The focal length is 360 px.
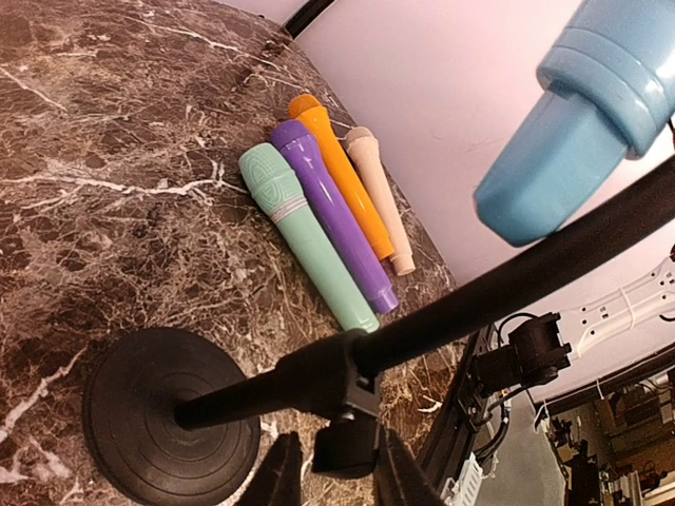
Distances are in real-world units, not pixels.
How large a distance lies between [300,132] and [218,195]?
12.0cm

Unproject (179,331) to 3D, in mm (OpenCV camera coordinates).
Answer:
(-91, 47, 204)

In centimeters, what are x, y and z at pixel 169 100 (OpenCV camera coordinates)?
(-15.6, -15.1, 30.9)

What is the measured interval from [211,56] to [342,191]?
9.69 inches

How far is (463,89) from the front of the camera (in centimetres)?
59.6

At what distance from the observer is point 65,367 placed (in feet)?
0.503

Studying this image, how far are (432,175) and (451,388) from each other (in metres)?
0.406

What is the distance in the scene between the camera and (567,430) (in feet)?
10.807

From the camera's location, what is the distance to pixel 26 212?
0.169 metres

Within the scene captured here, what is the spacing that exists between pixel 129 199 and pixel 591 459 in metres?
4.163

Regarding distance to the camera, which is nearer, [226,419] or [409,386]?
[226,419]

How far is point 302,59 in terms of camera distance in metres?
0.618

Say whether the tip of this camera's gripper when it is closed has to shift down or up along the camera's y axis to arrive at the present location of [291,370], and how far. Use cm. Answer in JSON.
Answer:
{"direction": "up", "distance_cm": 1.7}

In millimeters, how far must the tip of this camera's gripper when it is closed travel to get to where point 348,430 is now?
13

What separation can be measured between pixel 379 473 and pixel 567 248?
6.5 centimetres

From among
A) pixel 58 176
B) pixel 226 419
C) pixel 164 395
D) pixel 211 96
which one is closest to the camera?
pixel 226 419

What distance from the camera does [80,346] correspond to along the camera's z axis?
16.5cm

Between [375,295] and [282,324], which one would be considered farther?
[375,295]

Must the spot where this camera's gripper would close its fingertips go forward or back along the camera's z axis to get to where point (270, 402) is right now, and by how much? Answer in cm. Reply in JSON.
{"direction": "forward", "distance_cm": 3.1}

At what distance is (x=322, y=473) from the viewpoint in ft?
0.266

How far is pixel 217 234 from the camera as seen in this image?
28.2 centimetres

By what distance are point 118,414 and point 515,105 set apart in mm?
698

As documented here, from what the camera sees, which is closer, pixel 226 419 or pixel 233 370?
pixel 226 419

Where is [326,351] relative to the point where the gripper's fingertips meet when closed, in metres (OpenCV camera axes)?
(-0.003, -0.026, 0.011)

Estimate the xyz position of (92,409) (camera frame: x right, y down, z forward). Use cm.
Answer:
(-11.9, 7.8, 14.3)

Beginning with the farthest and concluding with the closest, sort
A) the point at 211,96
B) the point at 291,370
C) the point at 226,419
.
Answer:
the point at 211,96 → the point at 226,419 → the point at 291,370

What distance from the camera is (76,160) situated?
8.27 inches
